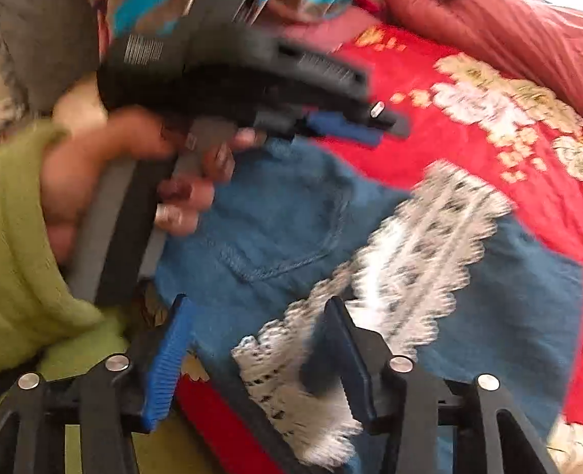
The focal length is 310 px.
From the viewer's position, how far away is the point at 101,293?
130 millimetres

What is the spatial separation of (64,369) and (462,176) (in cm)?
29.2

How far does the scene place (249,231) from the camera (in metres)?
0.206

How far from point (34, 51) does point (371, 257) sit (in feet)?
2.531

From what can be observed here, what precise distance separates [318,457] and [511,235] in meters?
0.181

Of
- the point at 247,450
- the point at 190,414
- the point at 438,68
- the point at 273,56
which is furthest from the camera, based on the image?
the point at 438,68

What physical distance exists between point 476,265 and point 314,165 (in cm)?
14.7

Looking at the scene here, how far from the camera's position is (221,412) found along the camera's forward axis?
152 mm

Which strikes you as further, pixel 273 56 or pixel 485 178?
pixel 485 178

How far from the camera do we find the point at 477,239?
180 millimetres

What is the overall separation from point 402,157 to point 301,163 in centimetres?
11.0

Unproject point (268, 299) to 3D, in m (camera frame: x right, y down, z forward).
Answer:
(-0.013, 0.036, 0.178)

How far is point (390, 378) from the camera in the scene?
7.5 cm

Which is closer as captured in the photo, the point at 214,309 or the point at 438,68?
the point at 214,309

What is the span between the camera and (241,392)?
0.462 ft

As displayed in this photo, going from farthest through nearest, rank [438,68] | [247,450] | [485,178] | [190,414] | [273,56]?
1. [438,68]
2. [485,178]
3. [190,414]
4. [247,450]
5. [273,56]

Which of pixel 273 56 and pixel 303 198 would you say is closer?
pixel 273 56

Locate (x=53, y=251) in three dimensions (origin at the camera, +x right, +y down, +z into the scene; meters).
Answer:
(-0.116, 0.008, 0.120)

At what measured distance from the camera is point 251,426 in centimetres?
13.3

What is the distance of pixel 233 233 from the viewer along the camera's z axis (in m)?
0.200

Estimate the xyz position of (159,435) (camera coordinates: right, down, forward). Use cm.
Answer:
(-7.7, 12.3, 15.0)

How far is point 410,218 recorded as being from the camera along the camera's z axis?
193 mm

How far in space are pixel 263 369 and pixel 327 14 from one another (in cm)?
69.2
